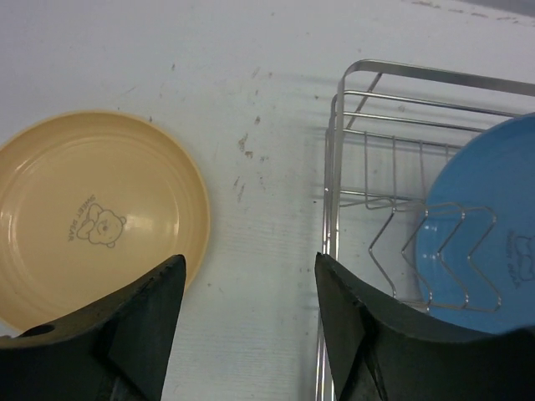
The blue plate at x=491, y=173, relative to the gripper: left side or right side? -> right
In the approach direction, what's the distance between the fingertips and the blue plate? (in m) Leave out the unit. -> 0.116
